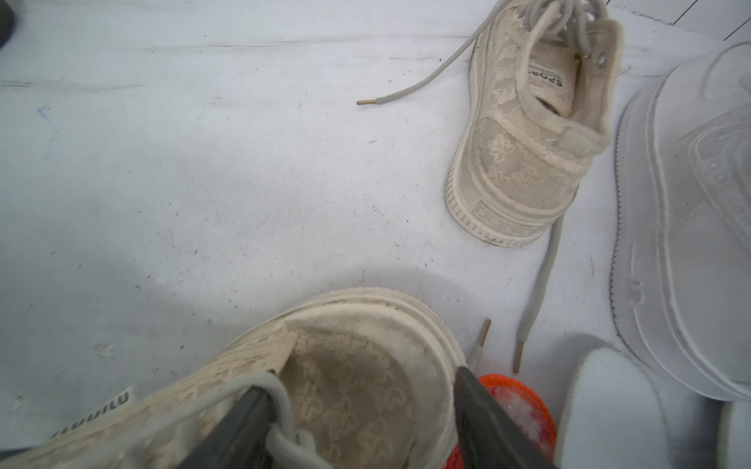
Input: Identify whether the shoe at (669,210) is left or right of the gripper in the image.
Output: Right, as far as I can tell.
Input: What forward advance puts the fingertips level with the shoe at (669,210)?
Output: Around 9.6 cm to go.
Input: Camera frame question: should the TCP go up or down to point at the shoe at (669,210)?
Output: Go up.
